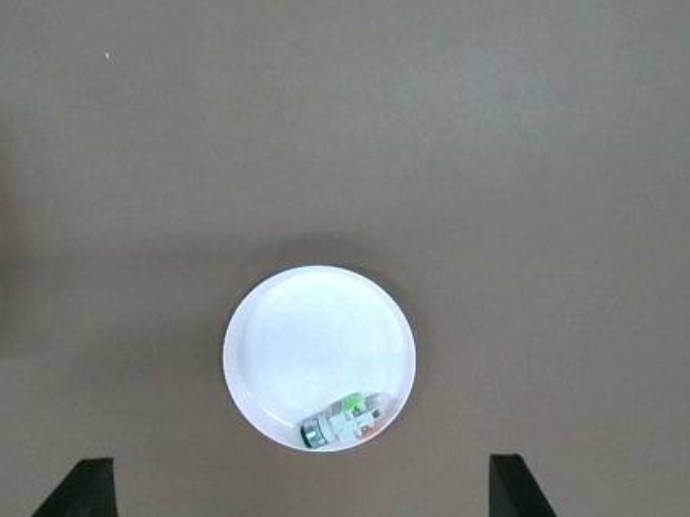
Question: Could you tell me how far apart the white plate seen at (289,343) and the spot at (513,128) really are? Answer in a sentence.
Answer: The 3D distance between the white plate seen at (289,343) and the spot at (513,128) comes to 295 mm.

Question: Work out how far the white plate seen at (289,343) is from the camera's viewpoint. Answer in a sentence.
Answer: Seen from the camera, the white plate seen at (289,343) lies at a depth of 624 mm.

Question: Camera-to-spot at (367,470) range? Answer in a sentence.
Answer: Along the camera's viewing axis, the spot at (367,470) is 645 mm out.

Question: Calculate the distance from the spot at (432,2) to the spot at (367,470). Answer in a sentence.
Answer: In the real scene, the spot at (432,2) and the spot at (367,470) are separated by 456 mm, point to point.

